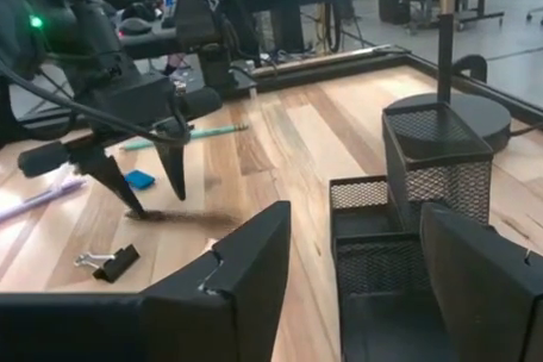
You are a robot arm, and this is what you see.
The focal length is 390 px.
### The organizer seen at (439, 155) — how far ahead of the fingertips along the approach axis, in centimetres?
14.4

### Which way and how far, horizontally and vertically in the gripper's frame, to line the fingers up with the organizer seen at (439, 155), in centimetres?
right 6.9; down 3.8

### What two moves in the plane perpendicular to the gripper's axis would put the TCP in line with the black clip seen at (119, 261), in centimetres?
left 18.2; down 14.7

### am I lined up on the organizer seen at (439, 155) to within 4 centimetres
no

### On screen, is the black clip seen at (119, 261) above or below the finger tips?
below

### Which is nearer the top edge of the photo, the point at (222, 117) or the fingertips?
the point at (222, 117)

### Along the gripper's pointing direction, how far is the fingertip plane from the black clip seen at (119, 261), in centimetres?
17.7

